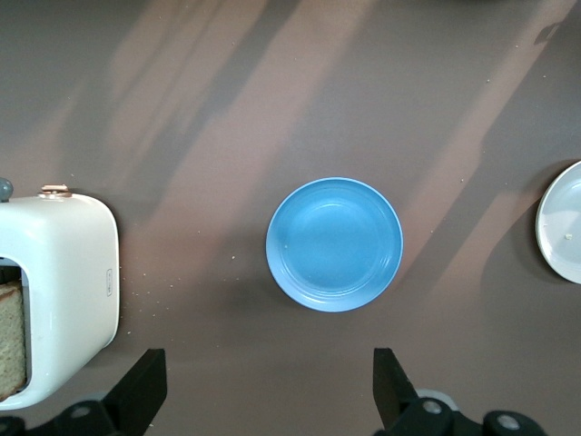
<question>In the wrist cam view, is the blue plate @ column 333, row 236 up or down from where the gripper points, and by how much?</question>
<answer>up: 0.8 centimeters</answer>
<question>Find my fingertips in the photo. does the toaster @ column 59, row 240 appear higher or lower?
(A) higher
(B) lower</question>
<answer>(A)</answer>
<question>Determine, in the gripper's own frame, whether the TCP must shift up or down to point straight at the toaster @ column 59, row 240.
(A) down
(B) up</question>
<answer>(B)</answer>
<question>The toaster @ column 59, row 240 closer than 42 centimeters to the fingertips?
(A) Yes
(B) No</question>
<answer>(A)</answer>
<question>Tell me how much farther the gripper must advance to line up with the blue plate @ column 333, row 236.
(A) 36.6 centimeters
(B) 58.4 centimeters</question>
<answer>(A)</answer>
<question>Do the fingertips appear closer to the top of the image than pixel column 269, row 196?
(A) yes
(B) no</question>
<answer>(B)</answer>
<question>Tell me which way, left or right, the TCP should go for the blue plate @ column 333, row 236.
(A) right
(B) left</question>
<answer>(A)</answer>
